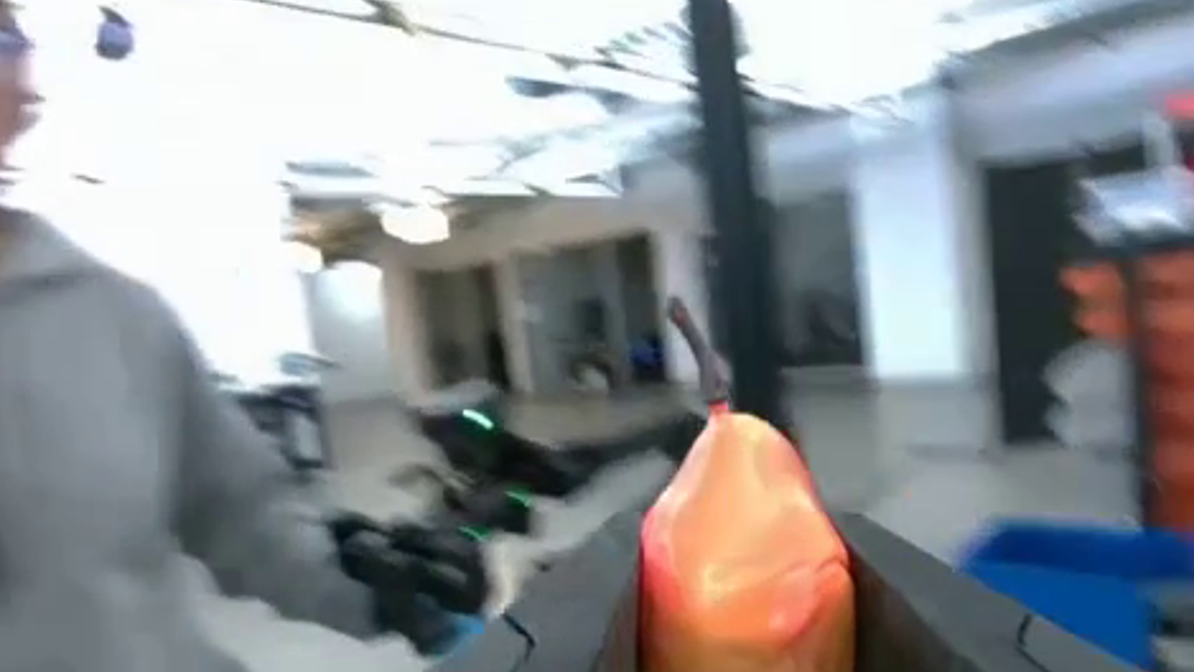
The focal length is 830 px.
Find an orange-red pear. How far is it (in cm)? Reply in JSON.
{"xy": [742, 579], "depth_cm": 8.6}
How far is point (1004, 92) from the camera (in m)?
4.605
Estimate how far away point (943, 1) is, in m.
4.306
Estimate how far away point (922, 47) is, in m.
4.659
